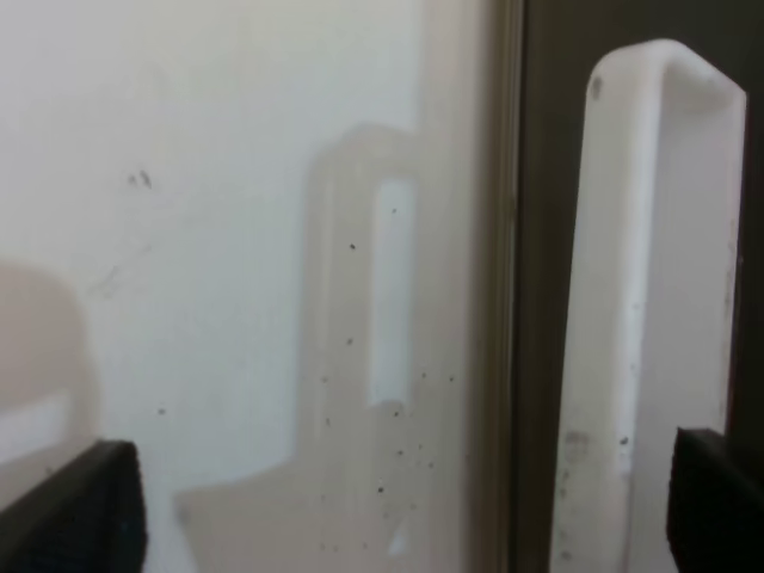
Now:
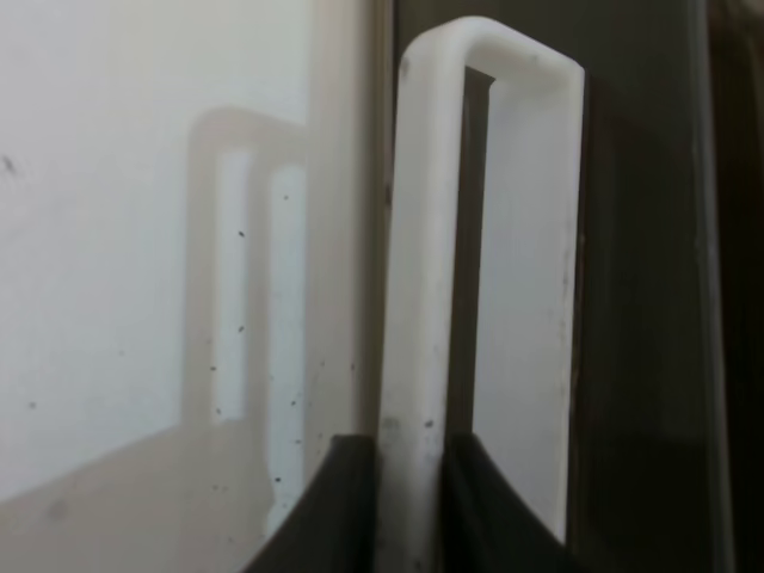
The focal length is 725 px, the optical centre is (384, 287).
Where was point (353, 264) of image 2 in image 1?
[456, 276]
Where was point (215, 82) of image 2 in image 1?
[333, 96]
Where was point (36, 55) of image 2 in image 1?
[171, 70]
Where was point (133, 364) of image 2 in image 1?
[252, 374]
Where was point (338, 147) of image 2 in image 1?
[444, 159]
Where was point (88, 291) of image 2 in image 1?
[214, 303]
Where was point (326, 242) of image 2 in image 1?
[431, 254]
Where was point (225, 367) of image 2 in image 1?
[334, 377]
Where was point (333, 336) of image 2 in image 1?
[435, 348]
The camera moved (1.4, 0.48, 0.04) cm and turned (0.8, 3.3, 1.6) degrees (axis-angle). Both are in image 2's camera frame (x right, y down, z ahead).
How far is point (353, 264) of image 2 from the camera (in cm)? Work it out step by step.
In image 1: (456, 276)
Lens distortion: small
With the camera's turn undone = (456, 276) rotated by (-0.8, -3.3, -1.6) degrees = (414, 285)
Shift in x = 414 - 353 = 61 px
Pixels from centre = 414 - 384 = 30 px
Depth = (focal length × move right - pixels from centre × move ahead) / shift = (725 × 1.4 - 30 × 0.04) / 61 = (1015 - 1.2) / 61 = 1013.8 / 61 = 16.6 cm
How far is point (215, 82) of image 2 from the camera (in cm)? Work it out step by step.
In image 1: (333, 96)
Lens distortion: small
With the camera's turn undone = (333, 96) rotated by (-0.8, -3.3, -1.6) degrees = (286, 108)
Shift in x = 286 - 215 = 71 px
Pixels from centre = 286 - 384 = -98 px
Depth = (focal length × move right - pixels from centre × move ahead) / shift = (725 × 1.4 - (-98) × 0.04) / 71 = (1015 - (-3.92)) / 71 = 1018.92 / 71 = 14.4 cm
